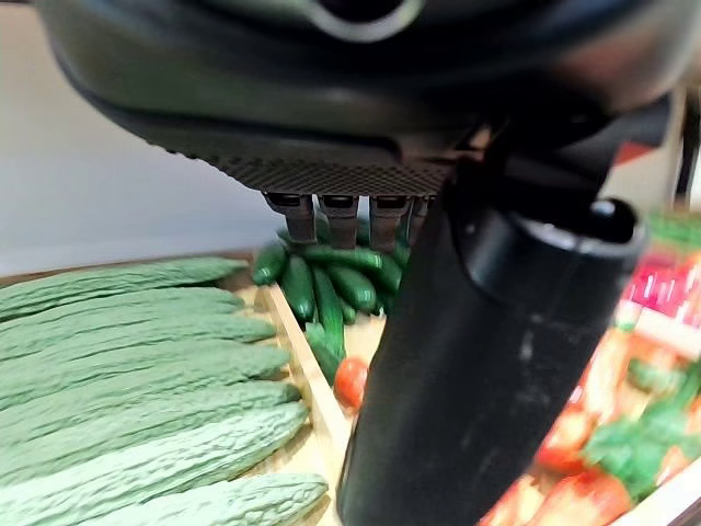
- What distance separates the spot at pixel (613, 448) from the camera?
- 22.9cm.
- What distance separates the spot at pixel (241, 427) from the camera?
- 27.5cm.
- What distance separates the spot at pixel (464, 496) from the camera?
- 7.1cm.
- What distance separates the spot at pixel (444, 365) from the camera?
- 6.0cm.
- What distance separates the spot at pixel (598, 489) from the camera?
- 22.4cm.
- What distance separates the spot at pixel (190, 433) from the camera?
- 26.6cm.
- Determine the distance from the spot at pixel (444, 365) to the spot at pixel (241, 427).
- 26.8cm.
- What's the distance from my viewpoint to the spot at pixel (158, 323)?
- 40.4cm.
